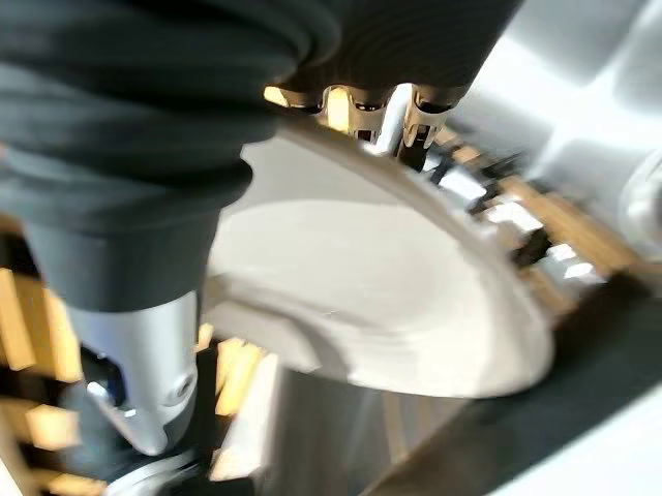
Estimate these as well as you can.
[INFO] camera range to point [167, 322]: 7.1 centimetres.
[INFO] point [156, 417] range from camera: 8.6 centimetres.
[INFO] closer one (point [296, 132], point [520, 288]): Point [296, 132].
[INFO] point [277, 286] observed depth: 15.7 centimetres.
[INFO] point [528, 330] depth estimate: 11.5 centimetres.
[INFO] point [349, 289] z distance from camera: 13.3 centimetres.
